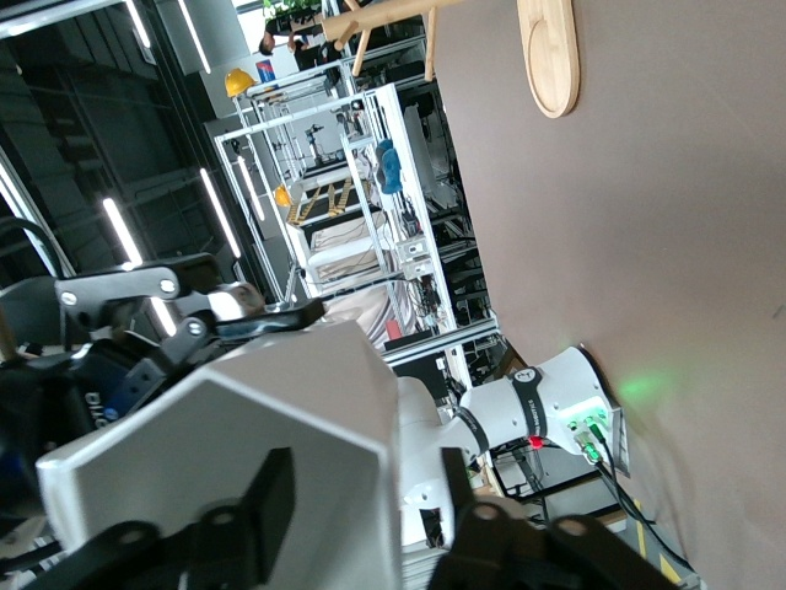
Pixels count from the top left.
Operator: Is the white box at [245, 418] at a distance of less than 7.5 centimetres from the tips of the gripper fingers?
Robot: Yep
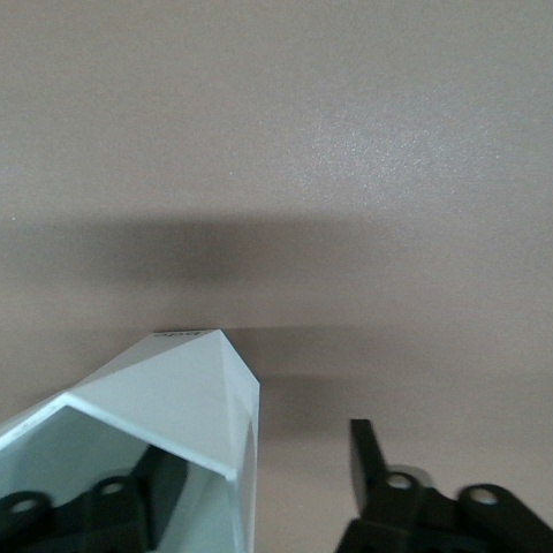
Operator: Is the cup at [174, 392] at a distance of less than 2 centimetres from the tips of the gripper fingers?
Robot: Nope
